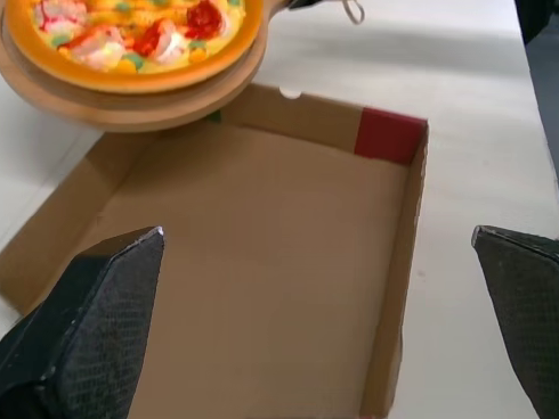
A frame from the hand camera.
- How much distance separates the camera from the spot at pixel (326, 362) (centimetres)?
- 25.8 centimetres.
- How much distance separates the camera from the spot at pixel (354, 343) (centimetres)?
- 26.5 centimetres.
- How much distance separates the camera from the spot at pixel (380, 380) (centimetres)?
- 22.7 centimetres.
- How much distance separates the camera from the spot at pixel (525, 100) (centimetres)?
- 42.2 centimetres.
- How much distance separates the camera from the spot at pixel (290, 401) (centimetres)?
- 24.4 centimetres.
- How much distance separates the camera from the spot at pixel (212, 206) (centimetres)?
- 32.1 centimetres.
